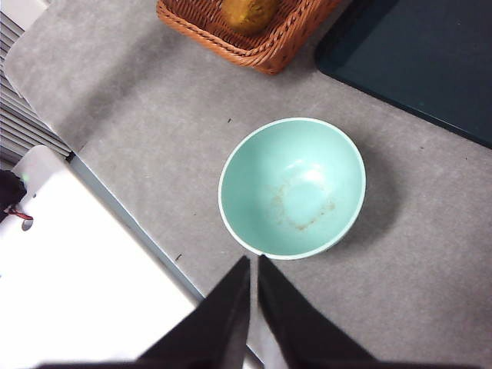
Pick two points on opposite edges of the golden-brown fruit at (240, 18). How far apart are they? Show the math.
Physical span ≈ 5.7 cm
Opposite edges: (222, 18), (272, 18)
Apparent span = 272 − 222 = 50 px
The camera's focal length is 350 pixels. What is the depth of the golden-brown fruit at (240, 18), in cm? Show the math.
Depth = focal length × physical span / apparent span = 350 × 5.7 / 50 = 39.9 cm
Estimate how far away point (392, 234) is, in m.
0.28
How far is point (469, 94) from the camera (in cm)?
29.9
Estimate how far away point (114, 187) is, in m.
0.41
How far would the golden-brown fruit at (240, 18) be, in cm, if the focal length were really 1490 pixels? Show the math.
Depth = focal length × physical span / apparent span = 1490 × 5.7 / 50 = 169.9 cm
